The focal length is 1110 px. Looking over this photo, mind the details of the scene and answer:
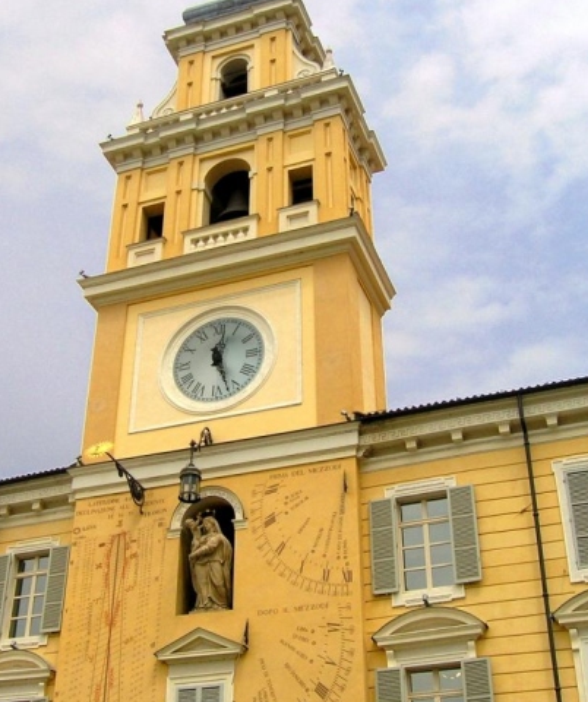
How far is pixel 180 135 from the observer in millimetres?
29128

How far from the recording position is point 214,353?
82.3 feet

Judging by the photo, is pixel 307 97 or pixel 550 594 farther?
pixel 307 97

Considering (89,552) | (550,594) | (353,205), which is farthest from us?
(353,205)

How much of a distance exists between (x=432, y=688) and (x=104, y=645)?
6.52 metres

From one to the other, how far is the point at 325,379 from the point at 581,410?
541 cm

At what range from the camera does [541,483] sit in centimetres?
2061

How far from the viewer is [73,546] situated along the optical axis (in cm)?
2335

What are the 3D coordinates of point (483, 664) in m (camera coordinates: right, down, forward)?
(3.20, 5.30, 19.12)

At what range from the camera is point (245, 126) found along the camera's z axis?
94.5 feet

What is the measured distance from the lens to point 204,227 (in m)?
27.0

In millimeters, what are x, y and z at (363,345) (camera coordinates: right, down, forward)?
(1577, -120, 25293)

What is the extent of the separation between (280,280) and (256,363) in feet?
7.12

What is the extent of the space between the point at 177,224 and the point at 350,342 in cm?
630

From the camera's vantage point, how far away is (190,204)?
27961 millimetres

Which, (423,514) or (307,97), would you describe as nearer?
(423,514)

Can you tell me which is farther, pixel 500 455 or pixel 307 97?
pixel 307 97

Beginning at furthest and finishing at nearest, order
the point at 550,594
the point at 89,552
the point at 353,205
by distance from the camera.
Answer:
the point at 353,205
the point at 89,552
the point at 550,594

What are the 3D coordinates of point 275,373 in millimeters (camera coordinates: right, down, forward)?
(-400, 491, 24186)

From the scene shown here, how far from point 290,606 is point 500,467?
4.73 m

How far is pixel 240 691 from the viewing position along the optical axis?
20455 millimetres

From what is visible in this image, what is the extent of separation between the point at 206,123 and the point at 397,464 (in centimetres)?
1167

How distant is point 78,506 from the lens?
940 inches
